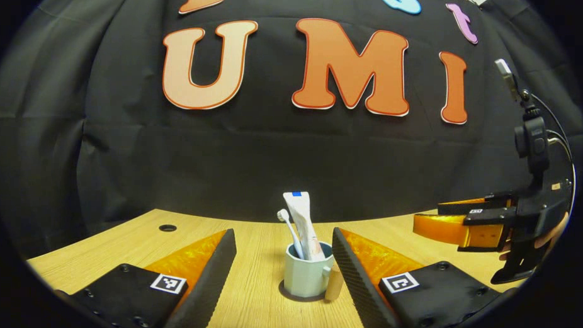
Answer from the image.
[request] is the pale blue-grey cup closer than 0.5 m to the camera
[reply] yes
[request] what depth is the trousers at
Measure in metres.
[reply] not found
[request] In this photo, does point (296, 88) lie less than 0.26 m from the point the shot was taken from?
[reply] no
